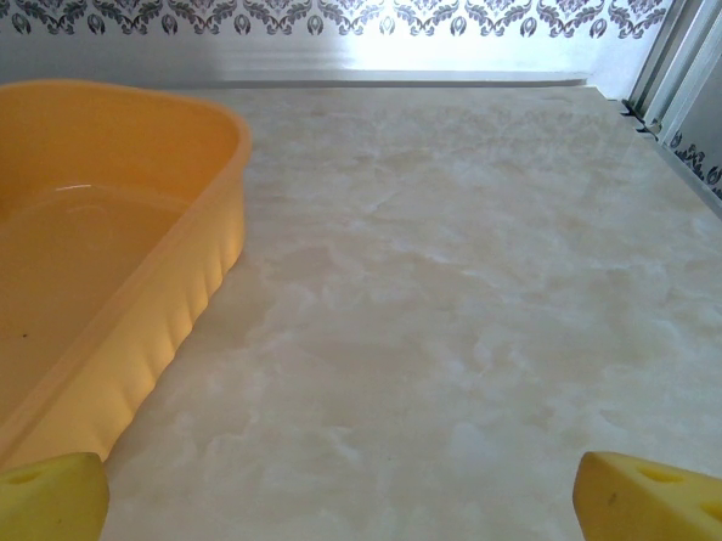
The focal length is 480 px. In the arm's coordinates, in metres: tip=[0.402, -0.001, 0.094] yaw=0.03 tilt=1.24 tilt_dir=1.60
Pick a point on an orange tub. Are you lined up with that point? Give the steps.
Orange tub: at (99, 193)
Where the gripper would land if lowered vertically: below the image
Offset right in the image ~ -0.144 m
Offset up in the image ~ 0.205 m
Image right, in the arm's axes = (cos(yaw), sin(yaw)) = (cos(0.03), sin(0.03)) = (1.000, 0.030)
Image up, in the arm's axes = (-sin(yaw), cos(yaw)) = (-0.030, 1.000)
Move = offset right * image right + offset up * image up = -0.144 * (1.000, 0.030) + 0.205 * (-0.030, 1.000) = (-0.150, 0.201) m
Goal = tip + move = (0.402, -0.001) + (-0.150, 0.201) = (0.252, 0.200) m
Length of the move = sqrt((-0.150)**2 + 0.201**2) = 0.251 m
Lined up (within 0.02 m)? 0.251 >= 0.02, so no
